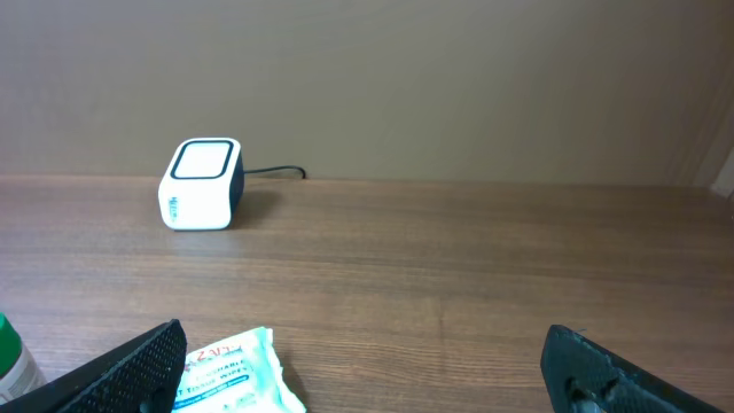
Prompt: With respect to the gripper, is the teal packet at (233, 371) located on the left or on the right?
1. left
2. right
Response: 1

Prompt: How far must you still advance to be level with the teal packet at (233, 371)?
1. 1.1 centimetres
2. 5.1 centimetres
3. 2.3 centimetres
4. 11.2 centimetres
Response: 4

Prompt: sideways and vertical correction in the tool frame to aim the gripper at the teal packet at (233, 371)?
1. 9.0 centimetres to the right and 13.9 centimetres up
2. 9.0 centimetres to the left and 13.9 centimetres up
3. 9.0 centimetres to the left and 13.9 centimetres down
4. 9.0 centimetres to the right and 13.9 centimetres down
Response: 3

